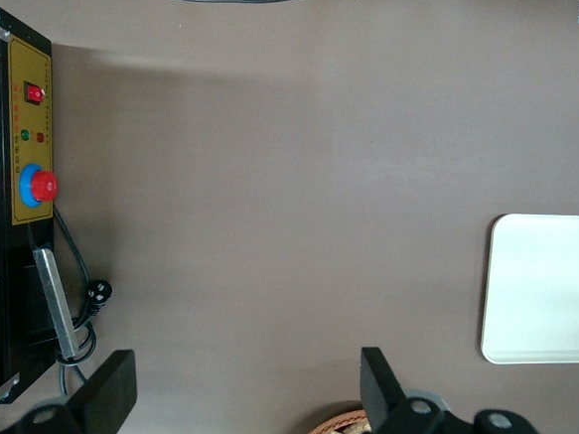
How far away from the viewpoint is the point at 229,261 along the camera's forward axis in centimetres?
59.8

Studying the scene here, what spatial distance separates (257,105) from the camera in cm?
57.5

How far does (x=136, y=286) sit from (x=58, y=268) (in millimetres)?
109

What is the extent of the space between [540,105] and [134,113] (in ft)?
2.08

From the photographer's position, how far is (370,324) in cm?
63.2

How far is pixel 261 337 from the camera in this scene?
2.025ft

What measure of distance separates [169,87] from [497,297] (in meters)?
0.62

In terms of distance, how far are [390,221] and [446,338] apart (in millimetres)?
226

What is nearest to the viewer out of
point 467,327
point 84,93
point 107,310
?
point 84,93

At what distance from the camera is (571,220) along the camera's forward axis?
25.09 inches

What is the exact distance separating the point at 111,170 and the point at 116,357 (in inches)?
19.61

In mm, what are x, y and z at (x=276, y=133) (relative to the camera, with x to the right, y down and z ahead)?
(-20, -126, 583)

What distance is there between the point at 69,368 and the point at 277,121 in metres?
0.50

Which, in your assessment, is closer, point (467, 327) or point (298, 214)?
point (298, 214)

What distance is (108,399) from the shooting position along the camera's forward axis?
0.370 ft

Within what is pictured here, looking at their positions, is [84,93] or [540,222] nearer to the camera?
[84,93]

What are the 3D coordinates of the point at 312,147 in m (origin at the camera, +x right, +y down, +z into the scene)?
(0.035, -0.106, 0.589)

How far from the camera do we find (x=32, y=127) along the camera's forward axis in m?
0.48

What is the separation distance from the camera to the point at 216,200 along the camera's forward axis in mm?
585

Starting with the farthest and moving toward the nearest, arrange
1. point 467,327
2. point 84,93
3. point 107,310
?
point 467,327
point 107,310
point 84,93

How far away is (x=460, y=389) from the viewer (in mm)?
659

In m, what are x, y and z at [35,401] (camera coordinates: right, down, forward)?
(-0.396, 0.288, 0.601)

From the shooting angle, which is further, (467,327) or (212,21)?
(467,327)
